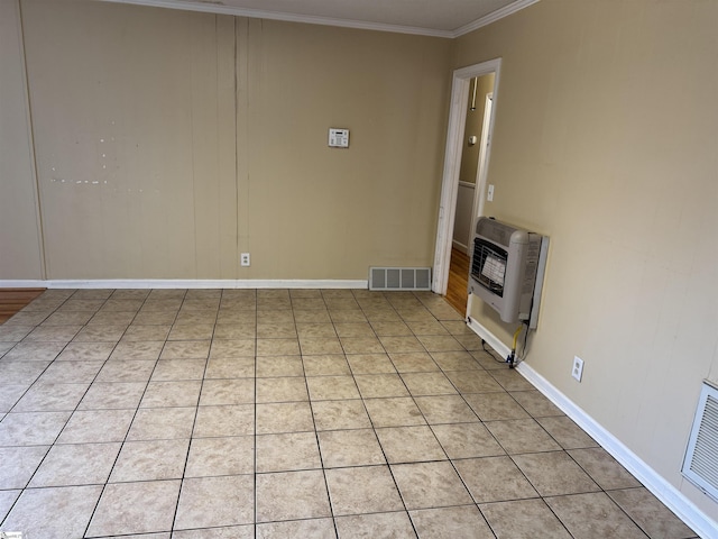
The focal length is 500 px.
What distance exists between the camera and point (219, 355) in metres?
3.31

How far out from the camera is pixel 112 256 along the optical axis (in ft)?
14.5

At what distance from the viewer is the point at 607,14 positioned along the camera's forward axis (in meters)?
2.54

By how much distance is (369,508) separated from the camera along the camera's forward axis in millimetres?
2029

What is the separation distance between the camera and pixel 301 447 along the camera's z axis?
7.83 ft

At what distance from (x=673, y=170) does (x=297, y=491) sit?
6.82 feet

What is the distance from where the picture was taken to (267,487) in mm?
2102

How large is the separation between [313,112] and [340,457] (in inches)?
123

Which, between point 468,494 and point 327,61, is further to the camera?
point 327,61

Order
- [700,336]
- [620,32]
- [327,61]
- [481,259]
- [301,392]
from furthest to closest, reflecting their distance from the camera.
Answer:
[327,61], [481,259], [301,392], [620,32], [700,336]

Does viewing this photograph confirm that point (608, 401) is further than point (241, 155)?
No

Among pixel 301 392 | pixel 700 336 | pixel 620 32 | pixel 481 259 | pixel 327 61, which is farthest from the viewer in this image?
pixel 327 61

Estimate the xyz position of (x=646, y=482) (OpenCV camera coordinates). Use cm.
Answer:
(130, 96, 227)

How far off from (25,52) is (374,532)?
4.31m

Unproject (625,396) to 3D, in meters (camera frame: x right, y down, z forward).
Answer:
(1.28, 0.61, 2.41)

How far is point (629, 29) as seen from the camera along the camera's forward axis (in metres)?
2.39

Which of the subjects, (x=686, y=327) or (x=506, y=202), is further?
(x=506, y=202)

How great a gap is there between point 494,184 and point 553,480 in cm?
218

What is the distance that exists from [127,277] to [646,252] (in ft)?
13.3

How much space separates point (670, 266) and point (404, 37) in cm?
323

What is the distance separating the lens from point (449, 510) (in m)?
2.04

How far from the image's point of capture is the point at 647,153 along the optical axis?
89.3 inches

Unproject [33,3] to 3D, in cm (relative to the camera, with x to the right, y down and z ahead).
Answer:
(-251, -204, 386)
